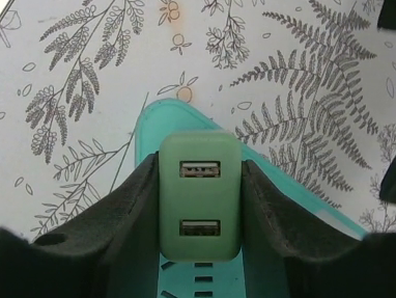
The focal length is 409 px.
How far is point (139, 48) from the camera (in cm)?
19.9
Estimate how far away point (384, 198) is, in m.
0.118
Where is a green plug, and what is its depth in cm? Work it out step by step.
Location: (200, 196)
Edge pixels: (199, 129), (201, 262)
Size in the image = √((201 − 199)² + (262 − 129)²) = 133 px
Actual size ≈ 4.0 cm
Depth = focal length × actual size / size in the image = 409 × 4.0 / 133 = 12.3 cm
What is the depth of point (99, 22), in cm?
19.2
